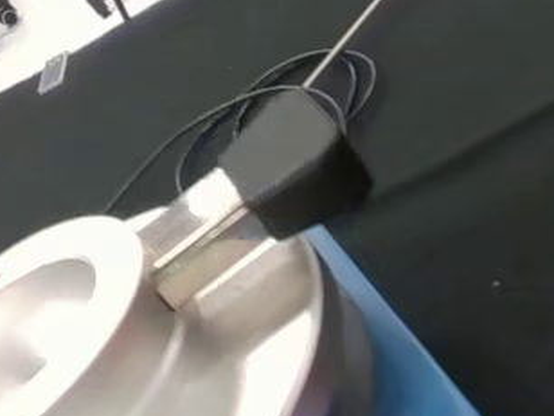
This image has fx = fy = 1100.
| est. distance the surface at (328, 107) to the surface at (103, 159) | 0.152 m |
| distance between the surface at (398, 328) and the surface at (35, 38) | 3.027 m |
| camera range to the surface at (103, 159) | 0.623 m |
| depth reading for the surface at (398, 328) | 0.301 m |
